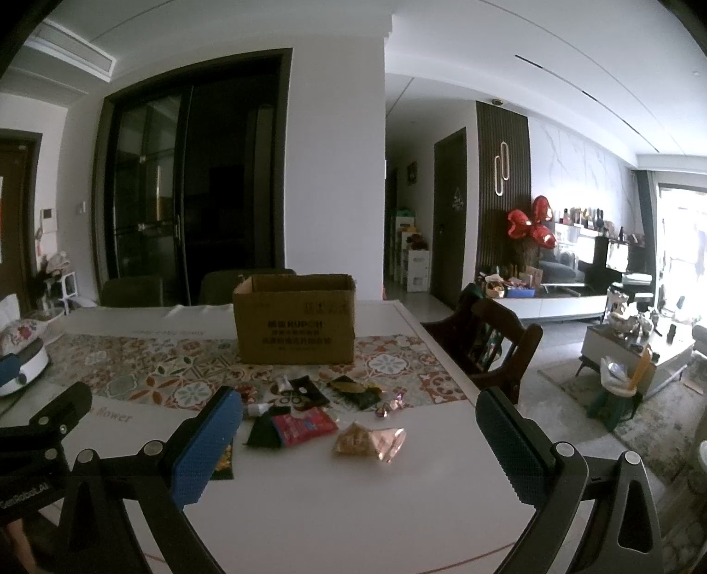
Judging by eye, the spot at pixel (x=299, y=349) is 52.5 cm from the camera.
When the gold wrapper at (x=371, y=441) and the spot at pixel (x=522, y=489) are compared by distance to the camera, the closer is the spot at pixel (x=522, y=489).
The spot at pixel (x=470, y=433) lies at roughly 33.5 cm from the camera.
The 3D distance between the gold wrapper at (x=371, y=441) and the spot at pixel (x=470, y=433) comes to 15.2 cm.
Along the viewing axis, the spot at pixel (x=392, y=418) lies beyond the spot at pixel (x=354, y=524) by 17.1 cm.
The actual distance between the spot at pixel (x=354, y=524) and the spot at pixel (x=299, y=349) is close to 35.2 cm.
